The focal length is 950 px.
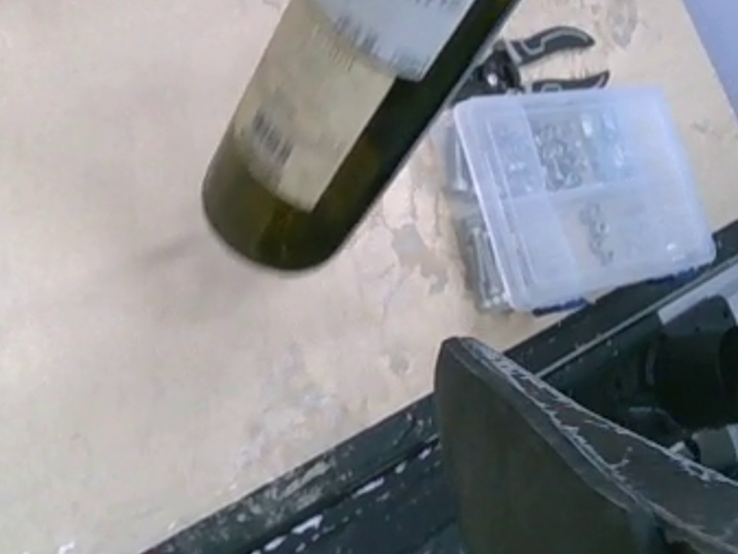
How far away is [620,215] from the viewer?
2.192 feet

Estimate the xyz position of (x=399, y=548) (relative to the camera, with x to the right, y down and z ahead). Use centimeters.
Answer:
(1.4, 14.7, 53.8)

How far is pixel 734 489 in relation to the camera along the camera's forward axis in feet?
0.306

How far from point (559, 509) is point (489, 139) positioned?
522 millimetres

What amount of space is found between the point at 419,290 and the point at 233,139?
0.741ft

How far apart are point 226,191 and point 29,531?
0.179 m

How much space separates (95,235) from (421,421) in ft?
0.729

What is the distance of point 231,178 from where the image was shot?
398 millimetres

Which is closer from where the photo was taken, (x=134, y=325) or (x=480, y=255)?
(x=134, y=325)

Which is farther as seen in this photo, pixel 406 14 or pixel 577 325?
pixel 577 325

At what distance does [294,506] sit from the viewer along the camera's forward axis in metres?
0.507

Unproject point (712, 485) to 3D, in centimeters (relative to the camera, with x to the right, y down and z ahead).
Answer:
(3.1, 1.9, 9.4)

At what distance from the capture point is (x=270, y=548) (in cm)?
49.2

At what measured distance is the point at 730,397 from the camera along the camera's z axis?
632 mm

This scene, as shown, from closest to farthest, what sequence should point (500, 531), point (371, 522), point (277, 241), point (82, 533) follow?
point (500, 531)
point (277, 241)
point (82, 533)
point (371, 522)

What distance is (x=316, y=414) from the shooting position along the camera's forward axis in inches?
20.82

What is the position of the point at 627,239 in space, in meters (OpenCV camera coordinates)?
(0.170, -0.027, 0.665)

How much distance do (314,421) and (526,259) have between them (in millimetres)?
171

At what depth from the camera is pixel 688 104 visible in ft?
2.660

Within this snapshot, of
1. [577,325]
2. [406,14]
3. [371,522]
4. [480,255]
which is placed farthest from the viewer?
[577,325]

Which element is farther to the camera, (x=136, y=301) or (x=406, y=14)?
(x=136, y=301)

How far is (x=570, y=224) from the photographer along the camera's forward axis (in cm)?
63.3

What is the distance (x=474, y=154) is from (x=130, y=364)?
25.5 cm
